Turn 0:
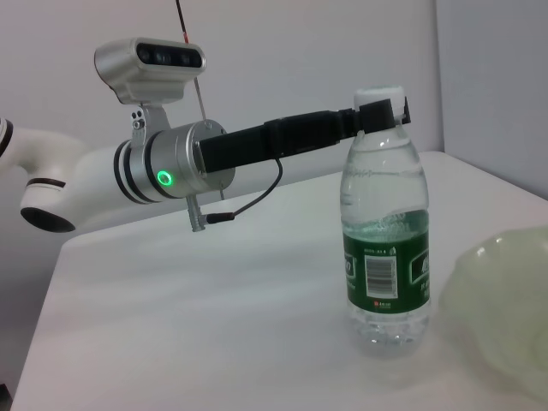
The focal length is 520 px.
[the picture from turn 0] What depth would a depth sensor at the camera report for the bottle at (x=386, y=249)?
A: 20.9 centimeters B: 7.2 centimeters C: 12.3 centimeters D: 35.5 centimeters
D
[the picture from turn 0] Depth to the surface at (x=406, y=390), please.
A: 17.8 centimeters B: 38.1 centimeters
B
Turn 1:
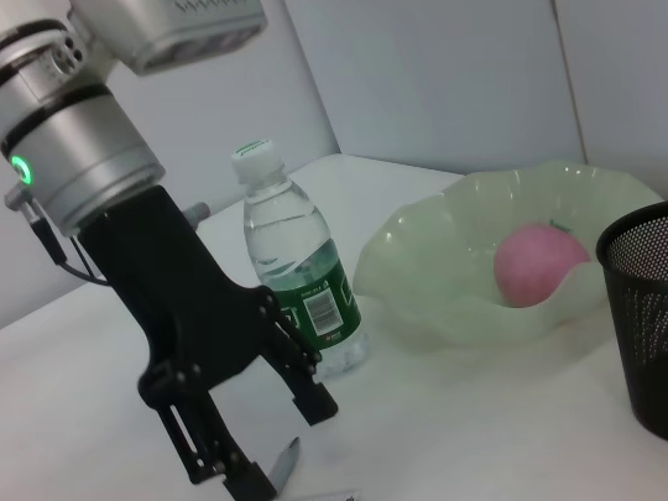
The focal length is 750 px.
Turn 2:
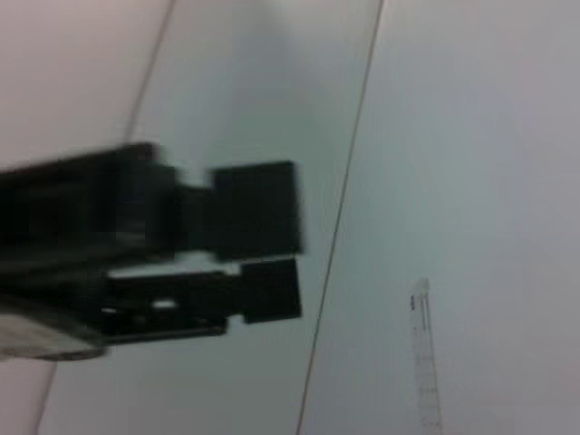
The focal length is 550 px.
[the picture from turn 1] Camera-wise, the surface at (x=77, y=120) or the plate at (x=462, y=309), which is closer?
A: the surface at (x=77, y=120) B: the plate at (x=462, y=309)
A
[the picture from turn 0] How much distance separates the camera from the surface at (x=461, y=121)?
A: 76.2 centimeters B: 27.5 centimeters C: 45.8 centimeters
A
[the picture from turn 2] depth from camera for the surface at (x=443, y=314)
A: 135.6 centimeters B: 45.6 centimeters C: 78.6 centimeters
B
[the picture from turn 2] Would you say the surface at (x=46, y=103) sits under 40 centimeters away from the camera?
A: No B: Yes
A
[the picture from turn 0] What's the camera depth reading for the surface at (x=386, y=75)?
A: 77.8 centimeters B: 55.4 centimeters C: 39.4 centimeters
A
